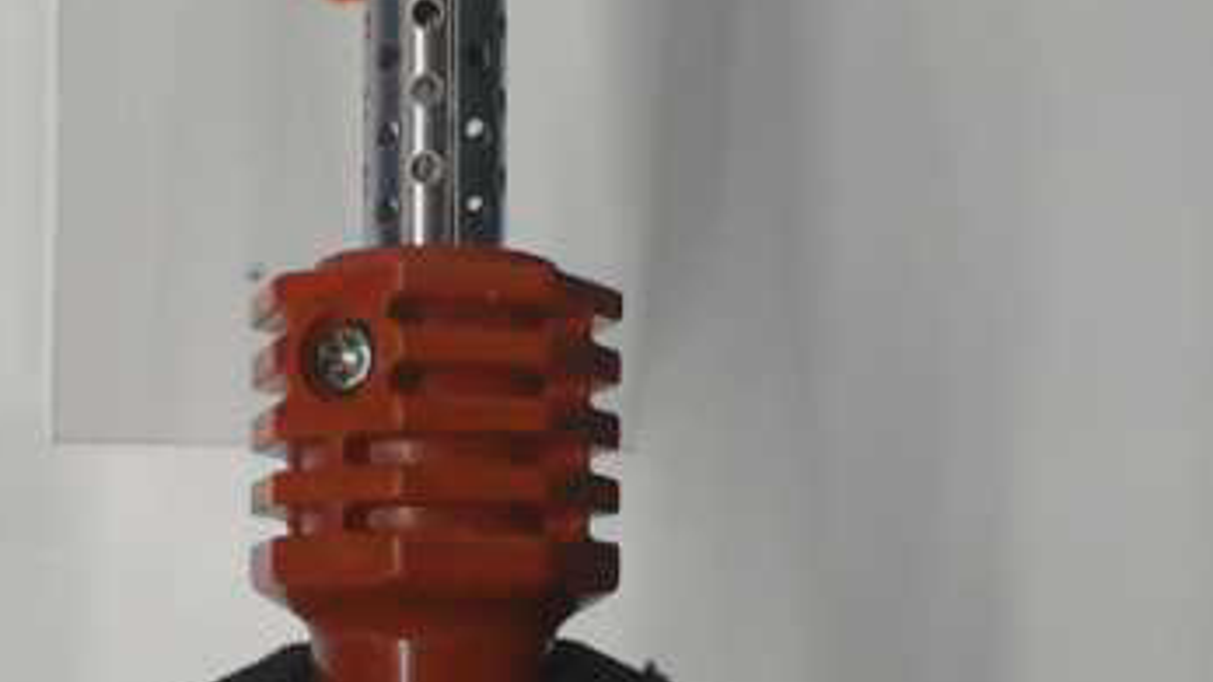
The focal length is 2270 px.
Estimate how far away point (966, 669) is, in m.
0.247
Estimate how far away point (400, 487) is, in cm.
14.4
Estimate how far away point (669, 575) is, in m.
0.237
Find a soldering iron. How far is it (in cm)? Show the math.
Position in the image: (428, 669)
Endpoints: (255, 567), (615, 573)
Apparent size = √((615 − 255)² + (573 − 567)²) = 360 px
True size ≈ 2.4 cm
Distance = focal length × true size / apparent size = 2270 × 2.4 / 360 = 15.1 cm
